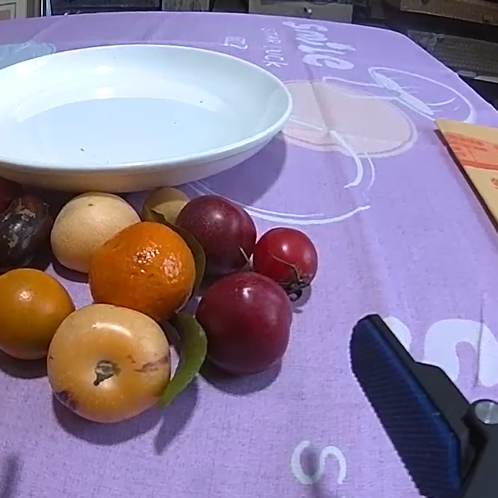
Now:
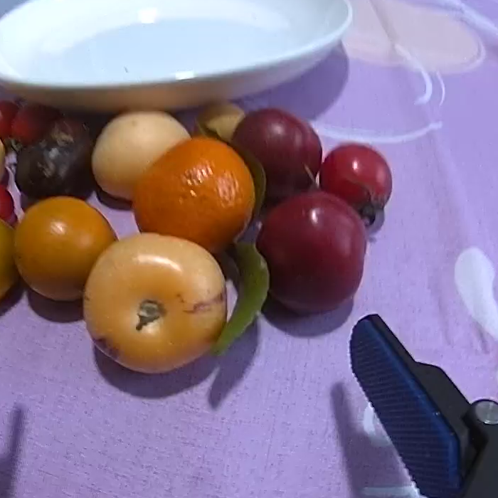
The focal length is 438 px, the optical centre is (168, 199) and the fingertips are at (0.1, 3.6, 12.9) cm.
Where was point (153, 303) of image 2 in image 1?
[108, 363]
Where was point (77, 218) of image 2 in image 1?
[42, 287]
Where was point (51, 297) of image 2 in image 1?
[15, 356]
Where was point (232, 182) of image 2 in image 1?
[176, 262]
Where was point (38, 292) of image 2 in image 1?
[3, 350]
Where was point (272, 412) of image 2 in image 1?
[211, 457]
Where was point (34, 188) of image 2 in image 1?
out of view
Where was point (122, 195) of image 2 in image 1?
[78, 268]
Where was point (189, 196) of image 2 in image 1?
[139, 273]
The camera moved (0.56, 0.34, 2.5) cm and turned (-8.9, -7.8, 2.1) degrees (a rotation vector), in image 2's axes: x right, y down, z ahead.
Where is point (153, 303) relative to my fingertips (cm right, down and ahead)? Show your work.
Same point in image 1: (108, 363)
Lens distortion: too large to triangulate
Depth by eye ~ 12.6 cm
Right of the camera = (x - centre x) * depth / focal length = (153 - 168) * 12.6 / 438 = -0.4 cm
Down from the camera = (y - centre y) * depth / focal length = (303 - 199) * 12.6 / 438 = 3.0 cm
Offset = (right, down, depth) - fingertips = (-0.4, 3.0, 12.6) - (0.1, 3.6, 12.9) = (-0.5, -0.6, -0.3) cm
Is that point where the fingertips would close? yes
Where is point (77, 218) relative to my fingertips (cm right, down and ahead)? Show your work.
Same point in image 1: (42, 287)
Lens distortion: too large to triangulate
Depth by eye ~ 15.3 cm
Right of the camera = (x - centre x) * depth / focal length = (77 - 168) * 15.3 / 438 = -3.2 cm
Down from the camera = (y - centre y) * depth / focal length = (218 - 199) * 15.3 / 438 = 0.7 cm
Offset = (right, down, depth) - fingertips = (-3.2, 0.7, 15.3) - (0.1, 3.6, 12.9) = (-3.3, -2.9, 2.4) cm
Is that point where the fingertips would close? no
